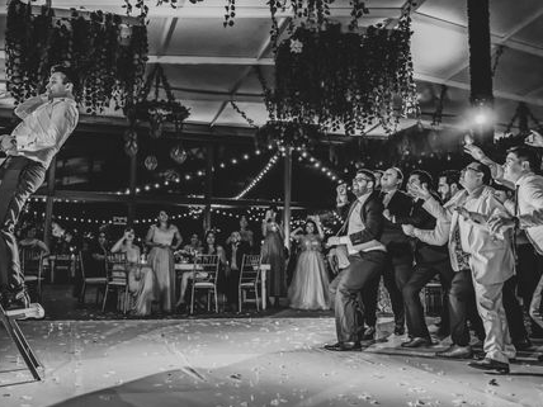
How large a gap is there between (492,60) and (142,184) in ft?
28.8

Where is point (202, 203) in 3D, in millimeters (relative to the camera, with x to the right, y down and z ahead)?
(-1846, -10, 13828)

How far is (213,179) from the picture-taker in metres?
14.4

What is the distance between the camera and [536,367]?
3924mm

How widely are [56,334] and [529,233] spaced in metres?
4.29

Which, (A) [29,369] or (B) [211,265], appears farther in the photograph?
(B) [211,265]

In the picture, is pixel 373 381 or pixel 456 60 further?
pixel 456 60

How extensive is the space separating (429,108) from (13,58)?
871cm

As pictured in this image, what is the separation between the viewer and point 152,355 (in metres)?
4.07

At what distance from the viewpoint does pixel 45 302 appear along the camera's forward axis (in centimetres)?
908

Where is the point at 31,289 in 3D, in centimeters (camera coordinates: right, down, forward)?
(-394, 141, 848)

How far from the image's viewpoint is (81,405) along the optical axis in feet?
8.56

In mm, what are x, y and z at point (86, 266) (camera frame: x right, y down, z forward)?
(-3124, 1066, 8778)

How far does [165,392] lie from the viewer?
9.55ft

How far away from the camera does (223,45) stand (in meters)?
8.57

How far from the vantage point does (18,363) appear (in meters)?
3.65

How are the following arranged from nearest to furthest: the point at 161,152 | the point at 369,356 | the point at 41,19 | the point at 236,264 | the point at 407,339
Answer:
the point at 369,356 < the point at 407,339 < the point at 41,19 < the point at 236,264 < the point at 161,152

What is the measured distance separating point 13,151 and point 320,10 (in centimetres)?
284

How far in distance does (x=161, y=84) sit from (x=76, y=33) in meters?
3.76

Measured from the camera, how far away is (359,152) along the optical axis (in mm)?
12874

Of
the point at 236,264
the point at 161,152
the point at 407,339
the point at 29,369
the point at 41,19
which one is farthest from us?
the point at 161,152

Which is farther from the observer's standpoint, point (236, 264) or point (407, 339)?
point (236, 264)

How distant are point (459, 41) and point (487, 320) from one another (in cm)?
600
